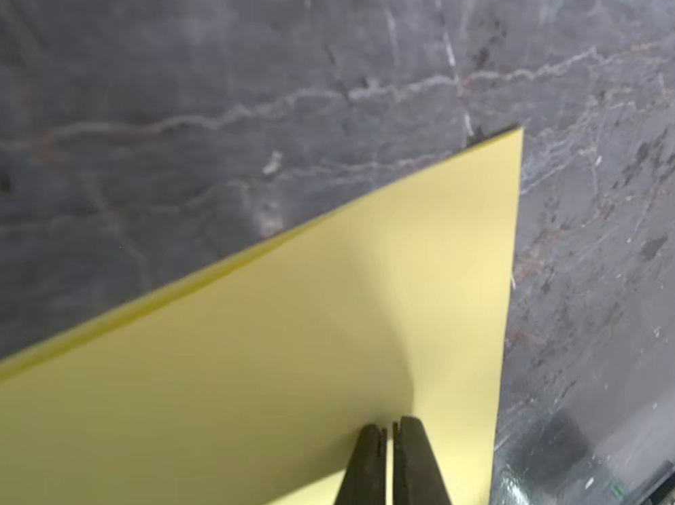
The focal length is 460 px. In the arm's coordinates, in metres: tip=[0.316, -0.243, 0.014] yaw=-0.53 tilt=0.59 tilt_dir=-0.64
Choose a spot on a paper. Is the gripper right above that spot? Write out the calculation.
Paper: pixel (66, 484)
Going straight down, the gripper lands at: (375, 439)
Offset right in the image ~ -0.046 m
Offset up in the image ~ 0.032 m, after correcting for the viewing angle (in raw pixels, the point is below the landing spot)
Image right, in the arm's axes = (cos(yaw), sin(yaw)) = (cos(-0.53), sin(-0.53)) = (0.863, -0.506)
Image up, in the arm's axes = (-sin(yaw), cos(yaw)) = (0.506, 0.863)
Move = offset right * image right + offset up * image up = -0.046 * (0.863, -0.506) + 0.032 * (0.506, 0.863) = (-0.024, 0.051) m
Goal = tip + move = (0.316, -0.243) + (-0.024, 0.051) = (0.292, -0.192) m
Distance to move = sqrt((-0.024)**2 + 0.051**2) = 0.056 m
Lined up (within 0.02 m)? 0.056 >= 0.02, so no
